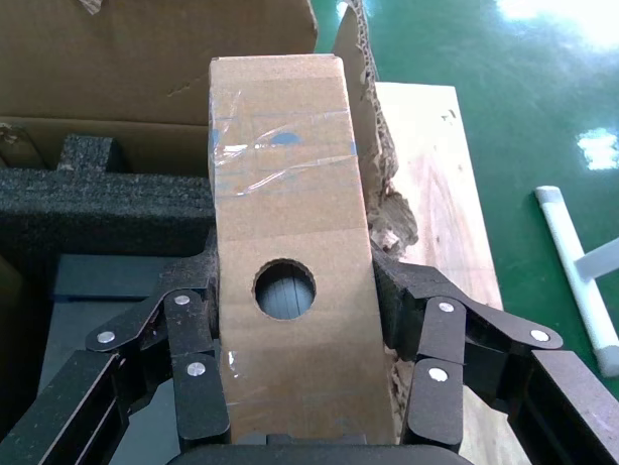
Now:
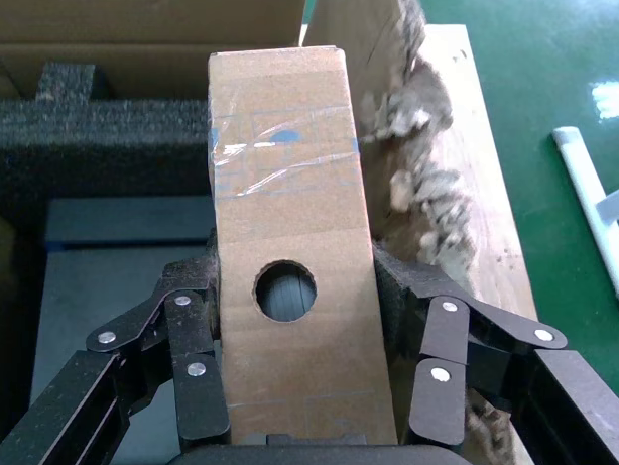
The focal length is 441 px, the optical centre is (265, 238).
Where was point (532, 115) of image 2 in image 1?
[516, 173]
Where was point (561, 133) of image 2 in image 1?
[542, 191]
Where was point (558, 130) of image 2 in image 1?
[540, 188]
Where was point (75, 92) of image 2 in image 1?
[92, 164]
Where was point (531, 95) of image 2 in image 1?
[516, 154]
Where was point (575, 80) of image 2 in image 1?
[556, 141]
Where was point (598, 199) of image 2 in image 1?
[577, 256]
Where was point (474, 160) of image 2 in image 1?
[459, 215]
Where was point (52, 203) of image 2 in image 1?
[63, 258]
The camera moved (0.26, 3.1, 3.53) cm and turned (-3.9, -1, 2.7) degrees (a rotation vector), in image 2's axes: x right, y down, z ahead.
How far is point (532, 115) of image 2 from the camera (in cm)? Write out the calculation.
Match in image 1: (516, 173)
Lens distortion: small
With the camera's turn undone = (516, 173) rotated by (3.9, 1, -2.7) degrees = (526, 129)
Shift in y = 129 - 115 = 14 px
Pixels from centre = 129 - 238 = -109 px
Depth = (focal length * move down - pixels from centre * move ahead) / shift = (441 * 3.1 - (-109) * 3.53) / 14 = (1367.1 - (-384.77)) / 14 = 1751.87 / 14 = 125.1 cm
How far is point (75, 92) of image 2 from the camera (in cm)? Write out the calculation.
Match in image 1: (92, 164)
Lens distortion: small
With the camera's turn undone = (92, 164) rotated by (3.9, 1, -2.7) degrees = (95, 142)
Shift in y = 142 - 92 = 50 px
Pixels from centre = 142 - 238 = -96 px
Depth = (focal length * move down - pixels from centre * move ahead) / shift = (441 * 3.1 - (-96) * 3.53) / 50 = (1367.1 - (-338.88)) / 50 = 1705.98 / 50 = 34.1 cm
